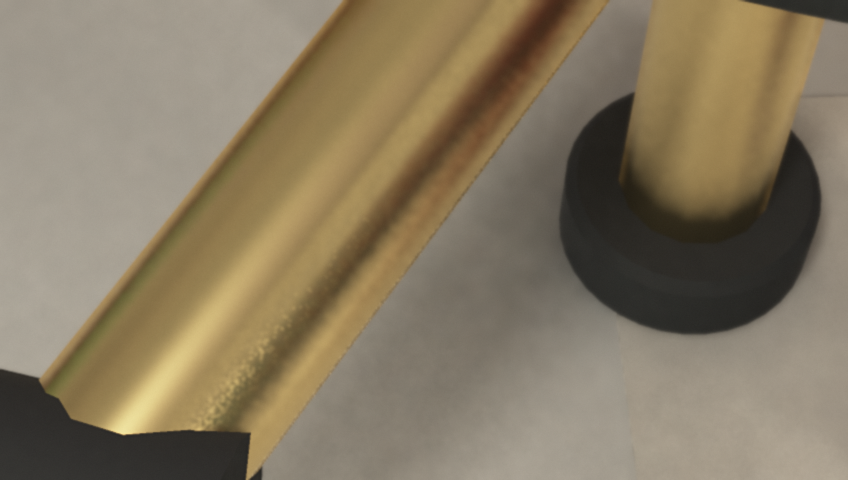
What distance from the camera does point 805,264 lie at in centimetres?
72.3

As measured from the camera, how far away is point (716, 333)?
2.316 ft

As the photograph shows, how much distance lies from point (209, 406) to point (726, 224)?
0.943 ft

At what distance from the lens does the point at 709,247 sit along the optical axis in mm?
684

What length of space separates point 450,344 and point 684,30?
0.543ft

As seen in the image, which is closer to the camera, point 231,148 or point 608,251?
point 231,148

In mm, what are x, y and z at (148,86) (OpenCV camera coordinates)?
(-110, -61, 764)

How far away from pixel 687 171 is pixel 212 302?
0.826ft

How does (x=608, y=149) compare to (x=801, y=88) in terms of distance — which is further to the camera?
(x=608, y=149)

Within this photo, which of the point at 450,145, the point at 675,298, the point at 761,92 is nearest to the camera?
the point at 450,145

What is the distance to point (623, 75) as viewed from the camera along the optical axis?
0.772 m

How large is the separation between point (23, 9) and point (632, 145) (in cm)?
27.0

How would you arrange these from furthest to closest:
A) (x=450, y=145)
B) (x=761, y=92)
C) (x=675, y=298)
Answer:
(x=675, y=298), (x=761, y=92), (x=450, y=145)

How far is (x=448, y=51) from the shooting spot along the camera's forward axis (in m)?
0.467

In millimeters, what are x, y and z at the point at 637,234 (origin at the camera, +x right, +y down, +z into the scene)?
(77, -2, 687)

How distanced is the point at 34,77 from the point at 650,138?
0.261m

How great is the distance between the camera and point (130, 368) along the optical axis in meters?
0.438

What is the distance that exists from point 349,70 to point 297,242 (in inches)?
1.80

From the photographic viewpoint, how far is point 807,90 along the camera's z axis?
2.524ft

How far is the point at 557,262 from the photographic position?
2.374 ft

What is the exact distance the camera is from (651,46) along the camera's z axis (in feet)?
2.047

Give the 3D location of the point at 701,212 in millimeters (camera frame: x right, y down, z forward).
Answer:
(97, -10, 668)

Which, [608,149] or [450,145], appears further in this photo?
[608,149]
